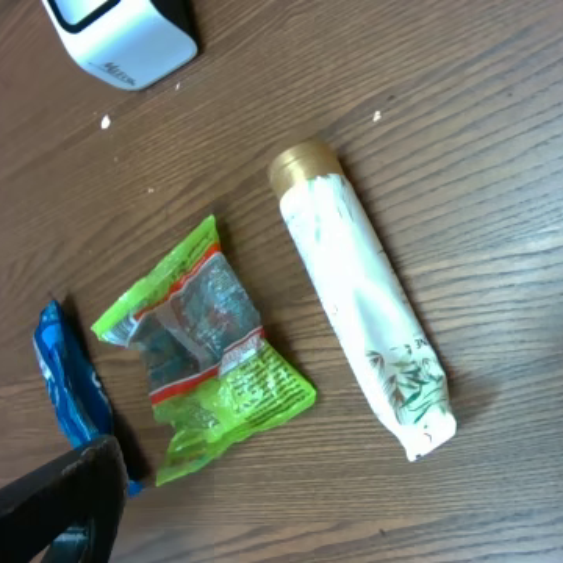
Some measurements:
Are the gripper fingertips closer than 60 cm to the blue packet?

Yep.

